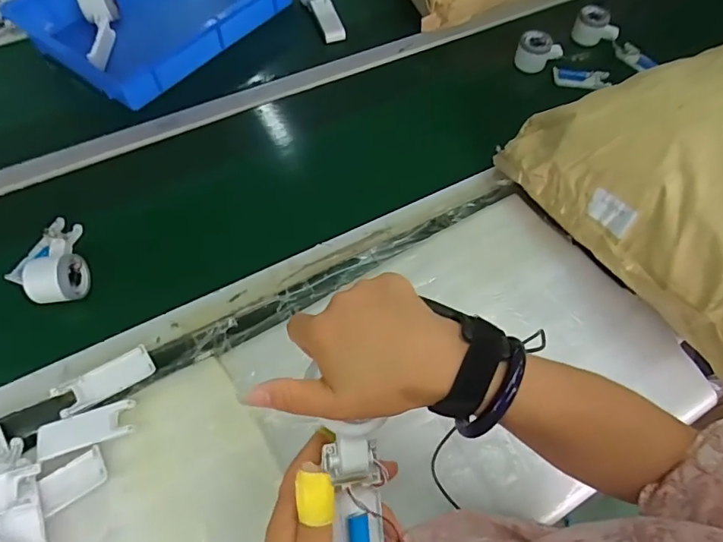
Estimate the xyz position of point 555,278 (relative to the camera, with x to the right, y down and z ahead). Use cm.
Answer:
(26.8, 1.1, 64.0)

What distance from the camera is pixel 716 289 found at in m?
0.479

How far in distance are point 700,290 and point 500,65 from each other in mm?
607

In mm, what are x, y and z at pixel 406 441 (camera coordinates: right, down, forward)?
(53, 196, 544)

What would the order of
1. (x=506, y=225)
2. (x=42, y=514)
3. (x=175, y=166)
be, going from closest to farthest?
(x=42, y=514) → (x=506, y=225) → (x=175, y=166)

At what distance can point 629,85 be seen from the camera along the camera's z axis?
1.943ft

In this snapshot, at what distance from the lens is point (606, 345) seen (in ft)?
1.984

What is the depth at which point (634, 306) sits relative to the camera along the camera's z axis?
0.610 metres

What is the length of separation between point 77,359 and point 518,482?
0.546 m

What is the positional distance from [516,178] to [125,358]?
57.0cm

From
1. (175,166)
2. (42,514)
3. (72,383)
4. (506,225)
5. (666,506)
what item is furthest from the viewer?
(175,166)

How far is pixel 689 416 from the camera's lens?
55.5cm

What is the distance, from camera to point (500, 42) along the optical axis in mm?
930

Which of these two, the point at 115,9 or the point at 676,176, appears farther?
the point at 115,9

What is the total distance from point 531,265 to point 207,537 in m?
0.517

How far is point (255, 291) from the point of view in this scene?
0.653 meters

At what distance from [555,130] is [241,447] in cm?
56.5

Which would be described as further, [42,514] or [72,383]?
[72,383]

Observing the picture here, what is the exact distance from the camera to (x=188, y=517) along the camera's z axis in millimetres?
520

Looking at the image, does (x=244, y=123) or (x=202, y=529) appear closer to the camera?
(x=202, y=529)

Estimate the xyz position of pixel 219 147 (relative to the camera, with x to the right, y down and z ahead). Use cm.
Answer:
(-24.6, -21.6, 85.2)

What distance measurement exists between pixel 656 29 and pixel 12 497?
1.600m

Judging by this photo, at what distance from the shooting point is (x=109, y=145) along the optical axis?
790mm
